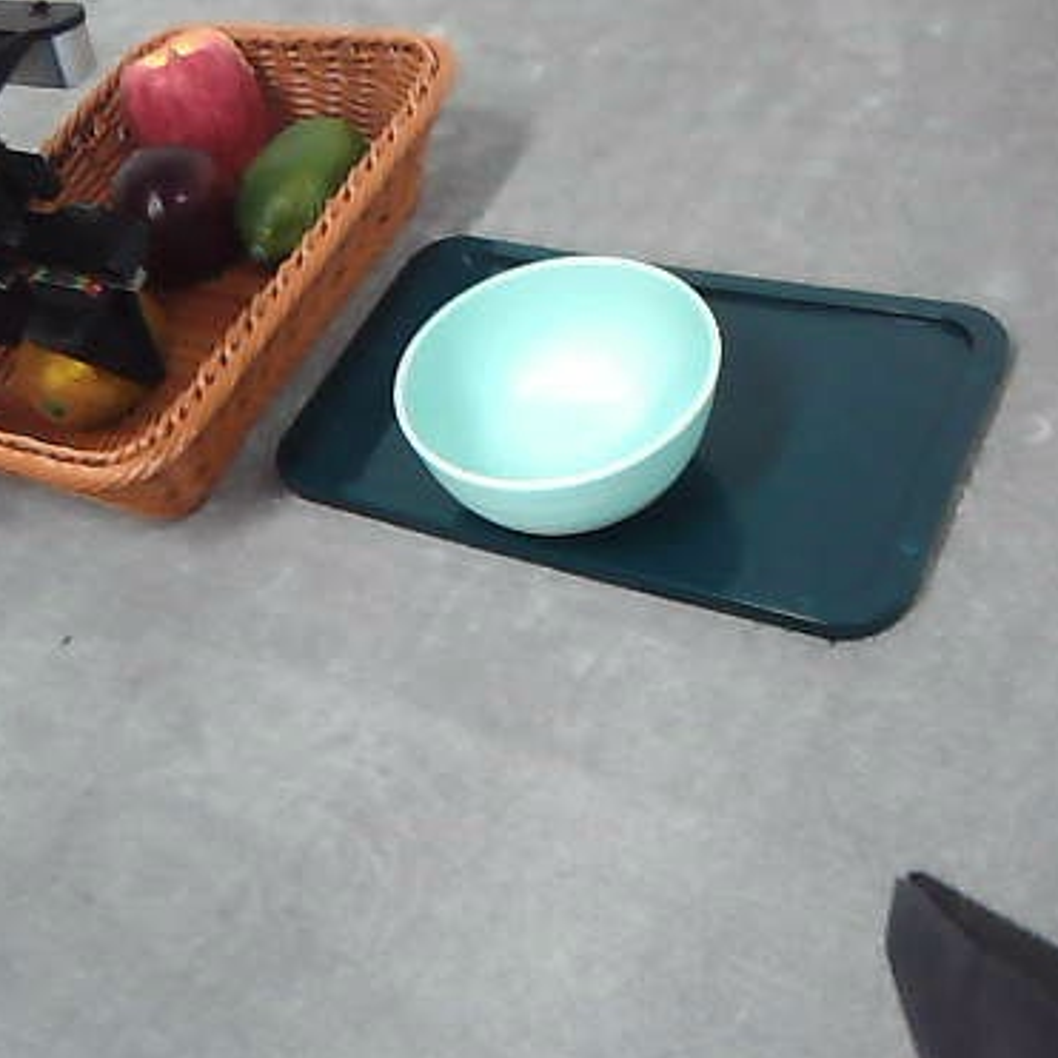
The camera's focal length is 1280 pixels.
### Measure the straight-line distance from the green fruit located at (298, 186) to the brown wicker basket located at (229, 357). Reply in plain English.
Best guess: 112mm.

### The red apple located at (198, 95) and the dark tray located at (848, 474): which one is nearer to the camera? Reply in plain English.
Going with the dark tray.

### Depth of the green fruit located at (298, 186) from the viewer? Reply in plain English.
Estimated at 580mm.

